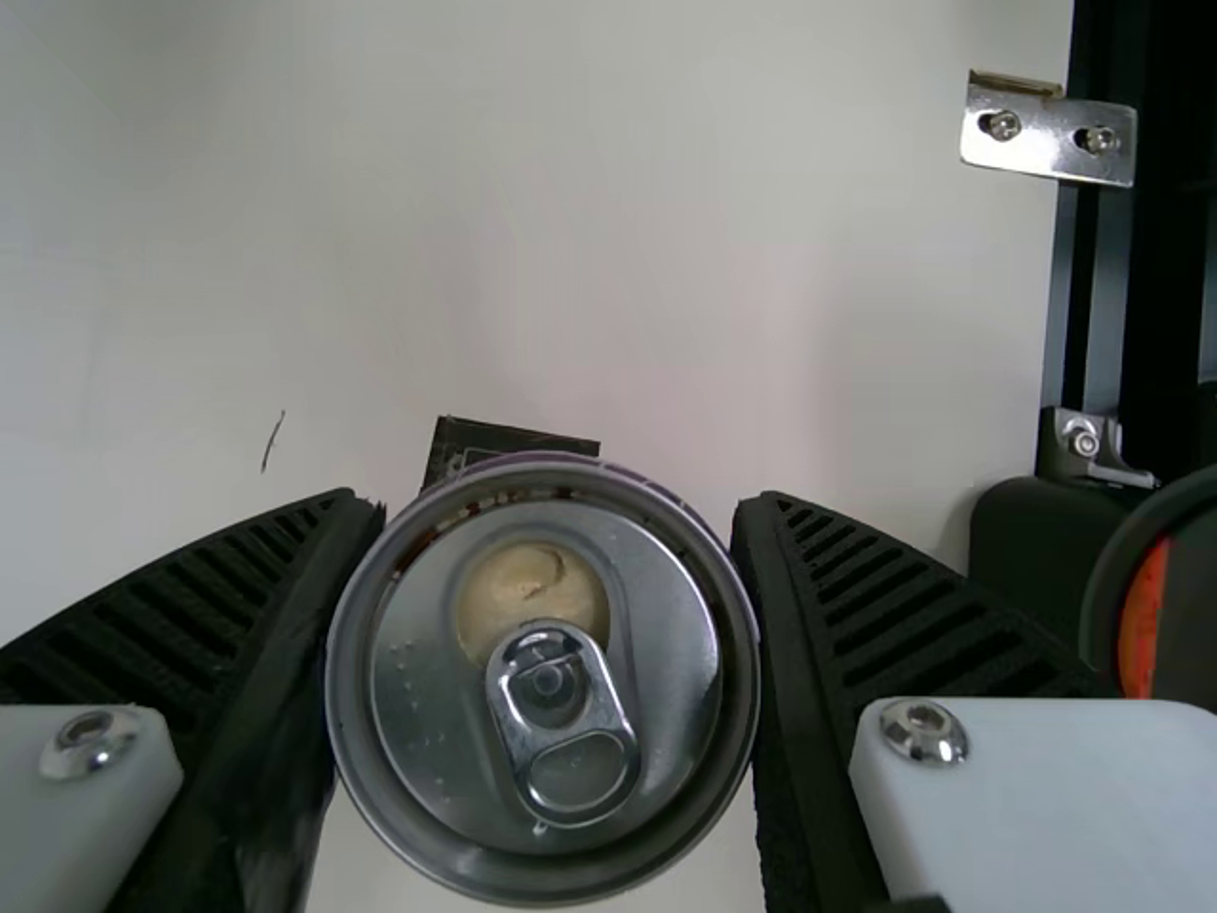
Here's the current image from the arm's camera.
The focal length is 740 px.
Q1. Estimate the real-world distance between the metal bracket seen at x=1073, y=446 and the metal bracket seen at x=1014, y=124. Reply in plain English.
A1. Somewhere around 128 millimeters.

